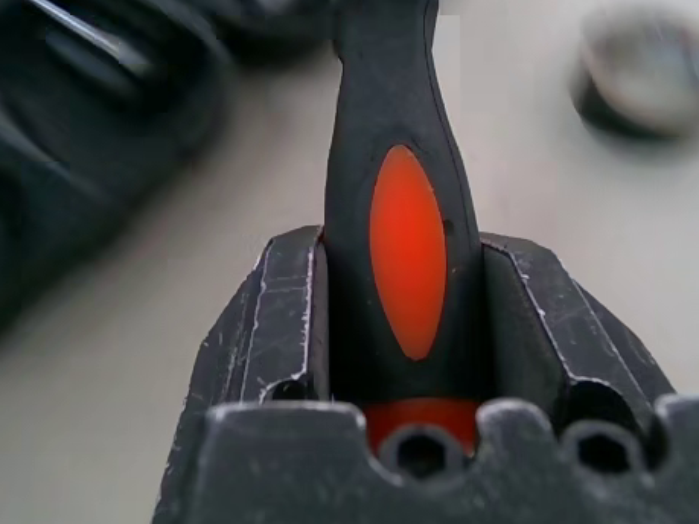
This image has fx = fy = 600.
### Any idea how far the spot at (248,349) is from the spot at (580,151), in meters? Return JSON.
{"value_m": 0.162}

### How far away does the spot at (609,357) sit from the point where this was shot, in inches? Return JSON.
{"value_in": 2.4}

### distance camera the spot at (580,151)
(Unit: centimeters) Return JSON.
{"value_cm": 19.2}

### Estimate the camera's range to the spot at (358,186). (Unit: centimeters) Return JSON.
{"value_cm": 8.2}

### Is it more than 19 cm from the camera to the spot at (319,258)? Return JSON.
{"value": false}

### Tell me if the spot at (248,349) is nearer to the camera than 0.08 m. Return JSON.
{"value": true}

